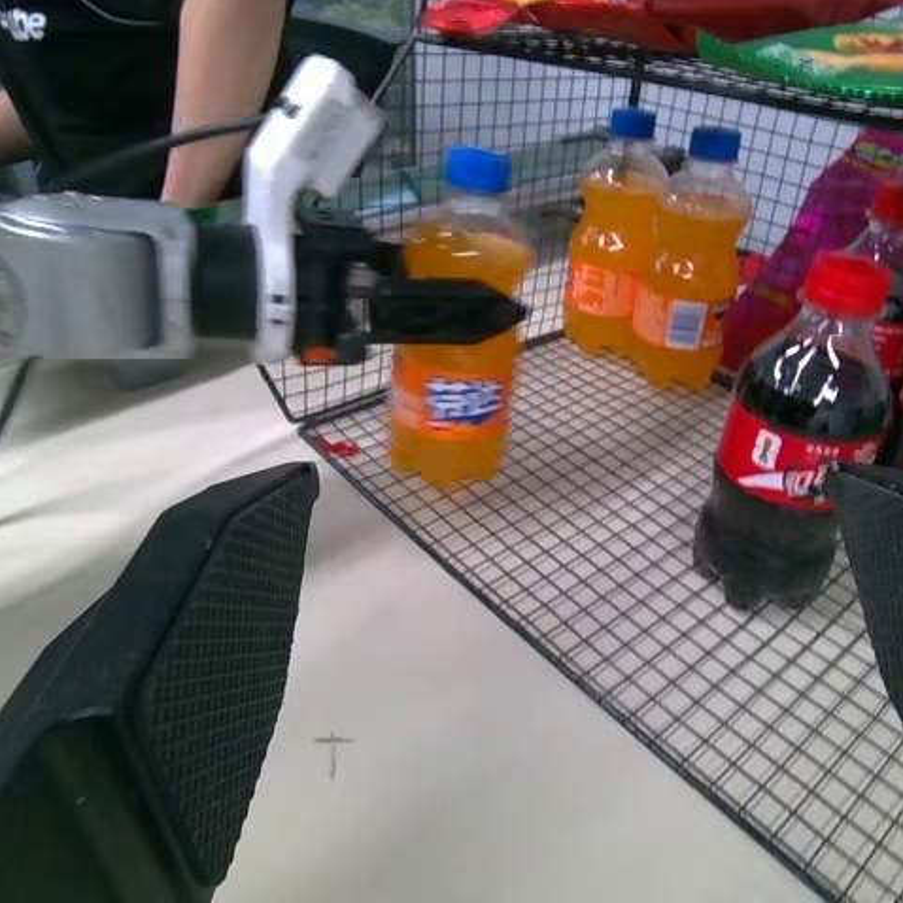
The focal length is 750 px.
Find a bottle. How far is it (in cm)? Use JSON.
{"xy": [811, 401], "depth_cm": 27.8}
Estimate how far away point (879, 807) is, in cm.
25.7
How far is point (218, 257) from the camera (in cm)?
27.1
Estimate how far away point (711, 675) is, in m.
0.30
